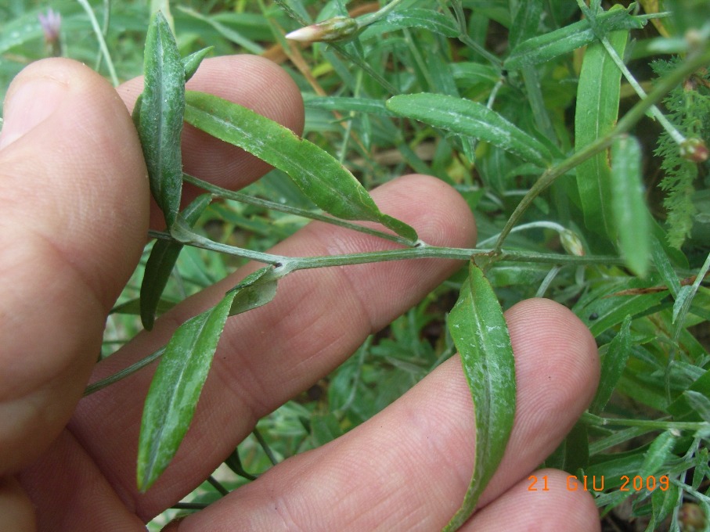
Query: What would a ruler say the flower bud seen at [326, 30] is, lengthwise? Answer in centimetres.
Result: Roughly 1.3 cm.
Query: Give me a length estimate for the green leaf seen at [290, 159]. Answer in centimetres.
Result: Roughly 4.8 cm.
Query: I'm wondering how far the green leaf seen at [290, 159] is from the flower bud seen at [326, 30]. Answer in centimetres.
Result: Roughly 2.3 cm.
